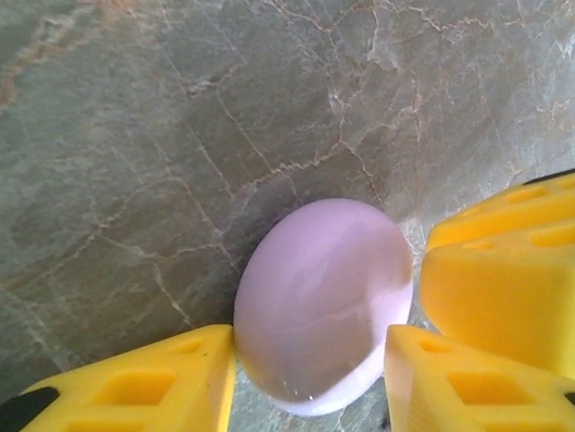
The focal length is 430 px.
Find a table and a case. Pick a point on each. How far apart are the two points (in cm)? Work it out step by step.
Table: pixel (178, 87), depth ≈ 7.9 cm
Case: pixel (323, 299), depth ≈ 8.8 cm
Gap in the image plane ≈ 5.0 cm
Depth gap = 8.8 - 7.9 = 0.9 cm
Distance = √(gap in the image plane² + depth gap²) = √(5.0² + 0.9²) = 5.1 cm
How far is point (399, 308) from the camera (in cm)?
10.2
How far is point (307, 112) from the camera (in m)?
0.10
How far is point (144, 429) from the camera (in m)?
0.06
